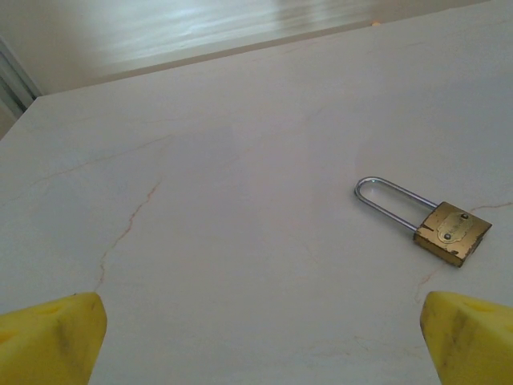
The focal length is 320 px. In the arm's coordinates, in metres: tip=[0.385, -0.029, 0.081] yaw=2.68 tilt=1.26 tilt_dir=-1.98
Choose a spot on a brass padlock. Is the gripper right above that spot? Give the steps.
Brass padlock: at (450, 233)
Spot straight below the gripper: (286, 377)
Offset right in the image: about 0.090 m
Offset up in the image: about 0.058 m
Image right, in the arm's axes = (cos(yaw), sin(yaw)) = (cos(2.68), sin(2.68)) = (-0.895, 0.445)
Image up, in the arm's axes = (-sin(yaw), cos(yaw)) = (-0.445, -0.895)
Move = offset right * image right + offset up * image up = 0.090 * (-0.895, 0.445) + 0.058 * (-0.445, -0.895) = (-0.106, -0.012) m
New position = tip + move = (0.385, -0.029) + (-0.106, -0.012) = (0.279, -0.041) m
Length of the move = sqrt((-0.106)^2 + (-0.012)^2) = 0.107 m
Lined up (within 0.02 m)? 0.107 >= 0.02, so no
